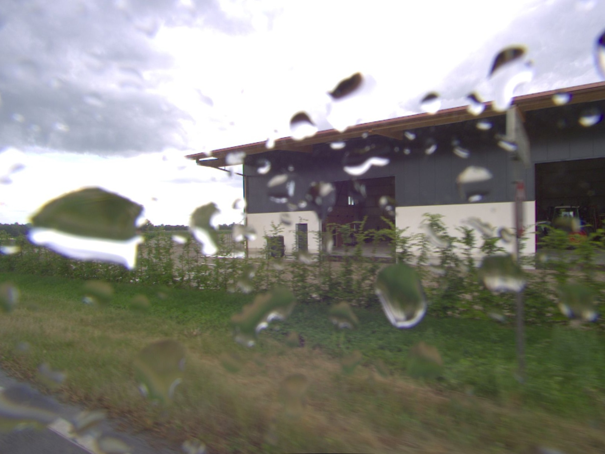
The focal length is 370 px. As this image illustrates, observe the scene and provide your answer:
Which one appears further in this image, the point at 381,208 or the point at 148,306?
the point at 381,208

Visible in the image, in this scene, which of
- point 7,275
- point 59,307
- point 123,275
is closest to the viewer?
point 59,307

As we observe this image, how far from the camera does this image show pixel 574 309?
5608mm

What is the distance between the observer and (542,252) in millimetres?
5818

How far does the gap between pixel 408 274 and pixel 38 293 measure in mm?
10845

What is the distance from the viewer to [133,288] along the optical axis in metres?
11.2

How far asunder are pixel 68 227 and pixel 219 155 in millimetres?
12893

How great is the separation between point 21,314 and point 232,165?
24.1 meters

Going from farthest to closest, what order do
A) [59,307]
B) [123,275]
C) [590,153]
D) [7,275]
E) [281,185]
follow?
[281,185] > [590,153] > [7,275] > [123,275] > [59,307]

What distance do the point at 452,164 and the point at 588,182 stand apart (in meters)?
23.4

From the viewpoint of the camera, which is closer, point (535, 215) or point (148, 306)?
point (148, 306)

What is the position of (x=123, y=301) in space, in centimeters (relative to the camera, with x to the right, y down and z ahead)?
(-474, 191, 1015)

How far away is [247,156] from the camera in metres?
31.6

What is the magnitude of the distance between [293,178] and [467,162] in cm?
1277

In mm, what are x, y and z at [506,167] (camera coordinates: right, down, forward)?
(11471, -3218, 20271)

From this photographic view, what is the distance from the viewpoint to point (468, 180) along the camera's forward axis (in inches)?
845

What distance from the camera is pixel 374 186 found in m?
48.4

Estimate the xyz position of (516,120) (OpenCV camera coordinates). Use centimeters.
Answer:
(195, -93, 328)

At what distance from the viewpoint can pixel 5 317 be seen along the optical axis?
270 inches

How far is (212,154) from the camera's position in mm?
26447

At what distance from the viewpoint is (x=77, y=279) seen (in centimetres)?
1377

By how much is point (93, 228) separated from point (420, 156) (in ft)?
59.4

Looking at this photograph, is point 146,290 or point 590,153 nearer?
point 146,290
